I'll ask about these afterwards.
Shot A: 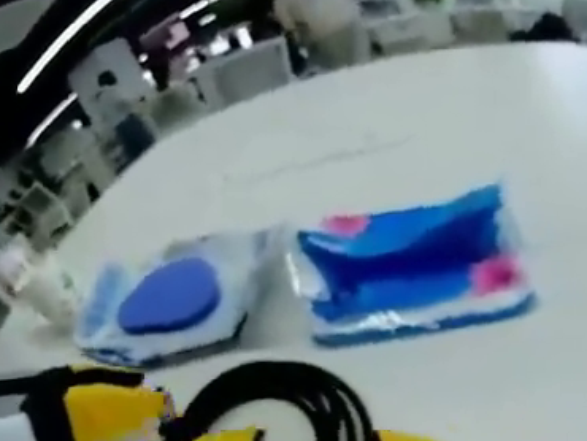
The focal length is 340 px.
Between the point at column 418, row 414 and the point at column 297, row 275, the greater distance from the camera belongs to the point at column 297, row 275.
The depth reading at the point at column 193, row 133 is 88.1 cm.
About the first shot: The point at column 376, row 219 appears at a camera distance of 24.5 cm.
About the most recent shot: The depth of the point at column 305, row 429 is 13.9 cm.
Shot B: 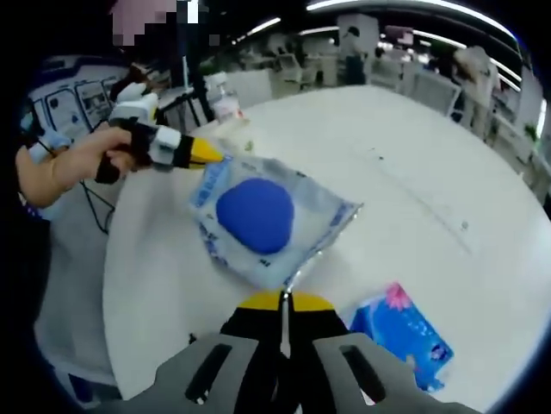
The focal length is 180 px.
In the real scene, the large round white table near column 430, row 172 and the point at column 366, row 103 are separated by 40.4 cm, point to point.
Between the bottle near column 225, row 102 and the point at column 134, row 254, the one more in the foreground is the point at column 134, row 254.
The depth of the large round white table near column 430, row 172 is 26.1 cm.
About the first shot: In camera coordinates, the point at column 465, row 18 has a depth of 239.4 cm.
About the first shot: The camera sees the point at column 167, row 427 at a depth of 14.9 cm.
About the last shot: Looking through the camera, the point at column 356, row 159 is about 30.5 cm away.
